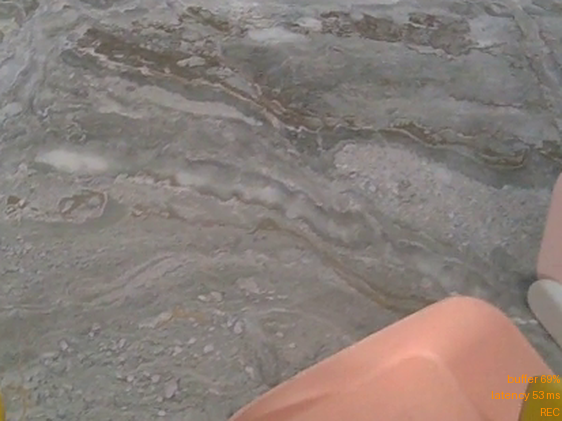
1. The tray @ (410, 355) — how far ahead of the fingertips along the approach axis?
It's 11.5 cm.
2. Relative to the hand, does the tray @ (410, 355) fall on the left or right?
The answer is right.
